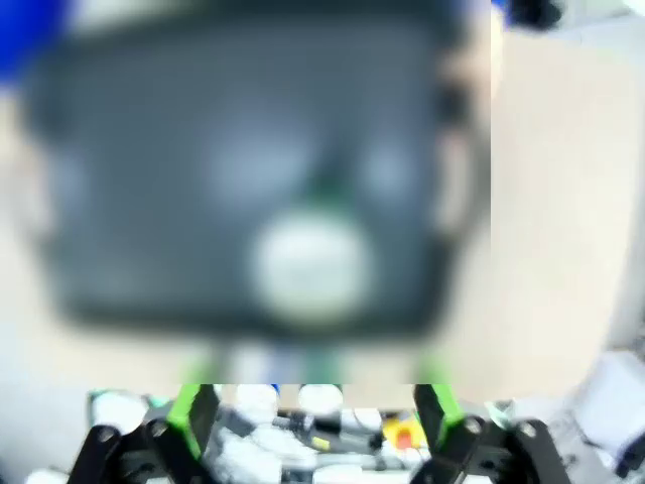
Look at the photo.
<question>Which sits in front relative to the camera, the surface at (508, 394) or the surface at (494, 97)?</question>
<answer>The surface at (494, 97).</answer>
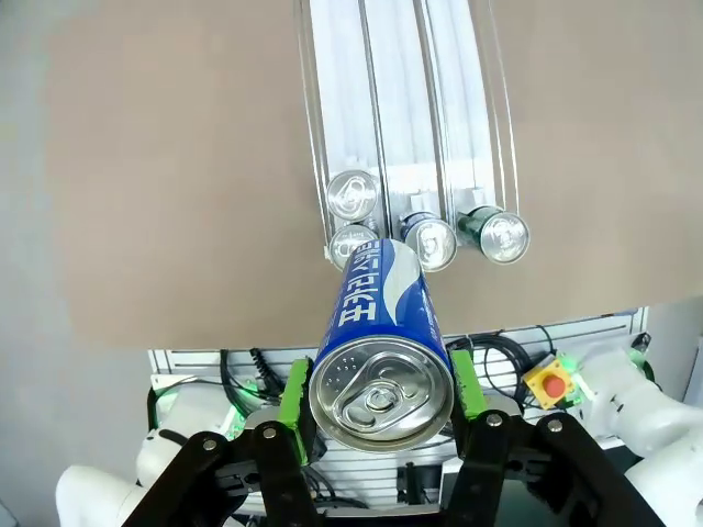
<question>Which sits in front relative to the camera, the surface at (105, 174) or the surface at (303, 397)?</question>
<answer>The surface at (303, 397).</answer>
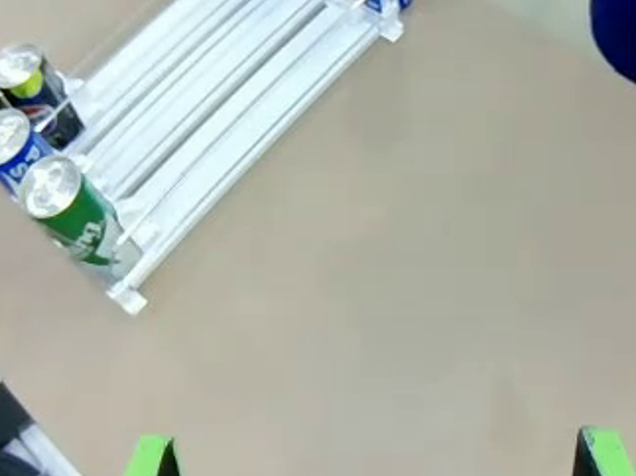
<question>Which sits in front relative to the camera, the surface at (444, 402) or the surface at (197, 215)?</question>
<answer>The surface at (444, 402).</answer>
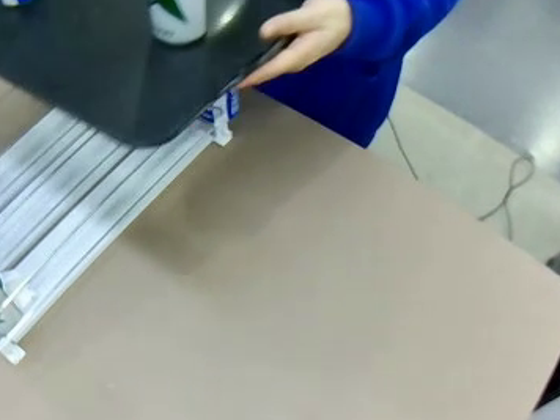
<question>Which sits in front relative to the camera, the surface at (504, 326) or the surface at (455, 172)?</question>
<answer>The surface at (504, 326).</answer>
